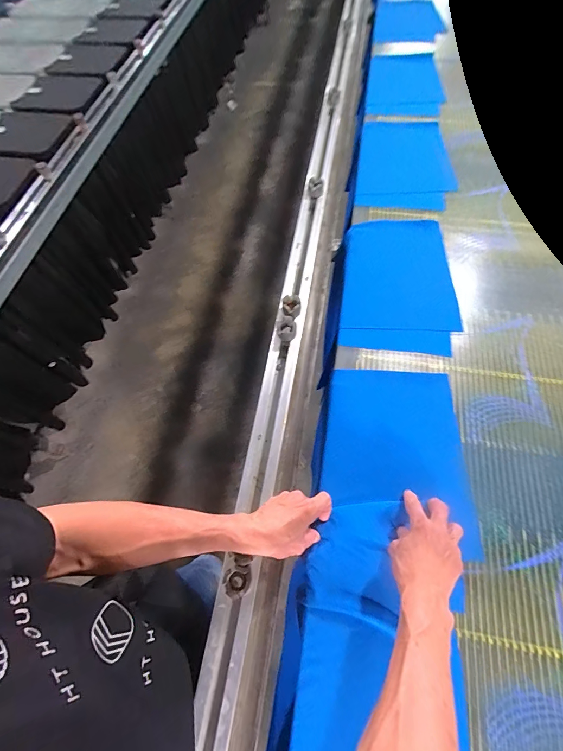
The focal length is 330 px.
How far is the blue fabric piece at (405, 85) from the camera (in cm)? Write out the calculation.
Opposite edges: (364, 98), (445, 98)
Actual span ≈ 23.2 cm
Apparent span = 445 - 364 = 81 px
Depth = focal length * actual span / apparent span = 330 * 23.2 / 81 = 94.5 cm
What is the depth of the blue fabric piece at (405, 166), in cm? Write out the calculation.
Opposite edges: (355, 181), (457, 181)
Actual span ≈ 25.3 cm
Apparent span = 457 - 355 = 102 px
Depth = focal length * actual span / apparent span = 330 * 25.3 / 102 = 81.9 cm
